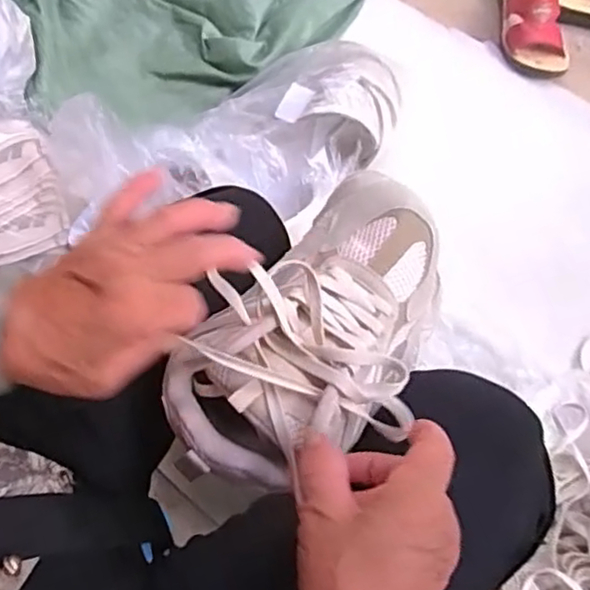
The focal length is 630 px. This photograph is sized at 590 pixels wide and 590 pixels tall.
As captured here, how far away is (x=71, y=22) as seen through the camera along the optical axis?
1.016 meters

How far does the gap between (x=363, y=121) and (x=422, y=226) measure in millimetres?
459

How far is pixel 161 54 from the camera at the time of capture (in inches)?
39.72

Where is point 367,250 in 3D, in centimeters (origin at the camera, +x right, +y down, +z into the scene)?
(4.3, -2.9, 41.4)

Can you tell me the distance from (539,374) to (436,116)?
1.327 feet

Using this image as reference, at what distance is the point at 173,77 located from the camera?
98.3 cm

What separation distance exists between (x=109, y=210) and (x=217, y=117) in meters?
0.577

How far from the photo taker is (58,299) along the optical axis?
0.291m

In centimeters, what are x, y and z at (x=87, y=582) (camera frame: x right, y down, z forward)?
(-10.1, 13.8, 29.8)

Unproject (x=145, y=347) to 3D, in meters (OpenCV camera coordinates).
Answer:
(-0.081, 0.028, 0.330)

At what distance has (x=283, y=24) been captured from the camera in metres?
1.012

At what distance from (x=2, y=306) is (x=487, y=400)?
306mm

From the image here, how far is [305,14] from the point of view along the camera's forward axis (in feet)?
3.380

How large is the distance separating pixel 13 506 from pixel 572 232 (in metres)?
0.854

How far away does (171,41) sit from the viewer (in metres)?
1.014

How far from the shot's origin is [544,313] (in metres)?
0.880

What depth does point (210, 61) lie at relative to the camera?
3.196ft

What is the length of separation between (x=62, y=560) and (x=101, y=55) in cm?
92.3
